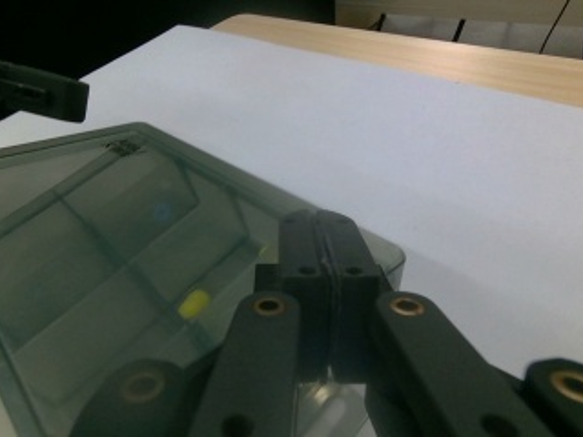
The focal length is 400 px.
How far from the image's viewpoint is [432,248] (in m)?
0.205

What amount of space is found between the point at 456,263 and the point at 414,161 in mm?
81

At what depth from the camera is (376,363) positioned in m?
0.073

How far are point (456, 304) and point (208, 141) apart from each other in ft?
0.724

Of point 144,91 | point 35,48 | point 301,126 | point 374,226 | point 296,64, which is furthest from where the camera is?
point 35,48

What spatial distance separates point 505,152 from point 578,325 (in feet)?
0.376

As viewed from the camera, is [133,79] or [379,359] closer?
[379,359]

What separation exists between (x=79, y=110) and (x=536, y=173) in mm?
261

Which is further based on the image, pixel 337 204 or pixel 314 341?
pixel 337 204

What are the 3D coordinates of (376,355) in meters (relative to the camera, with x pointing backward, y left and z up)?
(-0.073, -0.015, -0.025)

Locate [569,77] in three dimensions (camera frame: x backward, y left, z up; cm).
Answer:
(-31.9, -22.0, 11.2)

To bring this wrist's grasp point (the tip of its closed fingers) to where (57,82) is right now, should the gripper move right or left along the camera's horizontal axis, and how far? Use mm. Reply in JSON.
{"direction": "left", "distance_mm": 134}

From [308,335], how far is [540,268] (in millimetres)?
155

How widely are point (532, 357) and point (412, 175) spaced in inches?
4.70

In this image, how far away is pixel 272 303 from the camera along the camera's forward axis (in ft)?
0.235

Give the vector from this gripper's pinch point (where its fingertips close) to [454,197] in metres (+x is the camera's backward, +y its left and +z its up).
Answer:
(-0.113, -0.087, 0.018)

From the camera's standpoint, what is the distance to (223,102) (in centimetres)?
35.6

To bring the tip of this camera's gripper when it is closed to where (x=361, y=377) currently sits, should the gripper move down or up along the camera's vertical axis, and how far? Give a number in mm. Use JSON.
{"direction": "down", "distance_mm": 25}

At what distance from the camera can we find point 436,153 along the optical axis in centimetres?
25.3

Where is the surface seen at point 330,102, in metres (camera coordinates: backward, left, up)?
(-0.320, -0.031, 0.093)

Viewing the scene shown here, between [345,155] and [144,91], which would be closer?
[345,155]

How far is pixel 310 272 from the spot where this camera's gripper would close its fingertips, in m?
0.032

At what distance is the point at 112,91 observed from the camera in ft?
1.395

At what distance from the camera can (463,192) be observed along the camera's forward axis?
0.227m

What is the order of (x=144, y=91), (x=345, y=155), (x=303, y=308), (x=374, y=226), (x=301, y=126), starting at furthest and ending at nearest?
(x=144, y=91) → (x=301, y=126) → (x=345, y=155) → (x=374, y=226) → (x=303, y=308)

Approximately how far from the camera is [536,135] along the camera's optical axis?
24.7 centimetres

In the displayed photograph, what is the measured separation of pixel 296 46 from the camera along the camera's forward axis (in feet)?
1.520
